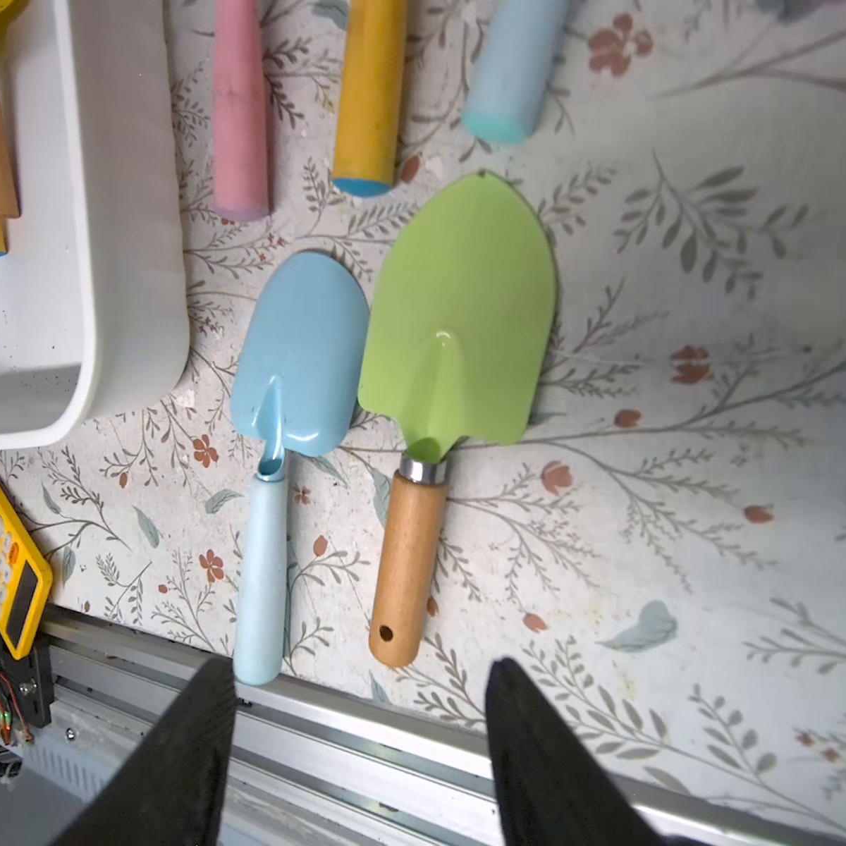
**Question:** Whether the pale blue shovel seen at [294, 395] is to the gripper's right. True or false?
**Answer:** false

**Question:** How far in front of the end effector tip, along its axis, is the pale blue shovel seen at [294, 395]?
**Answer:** 5.3 inches

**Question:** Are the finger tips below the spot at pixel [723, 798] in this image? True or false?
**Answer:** false

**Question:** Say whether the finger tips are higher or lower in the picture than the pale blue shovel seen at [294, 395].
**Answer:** lower

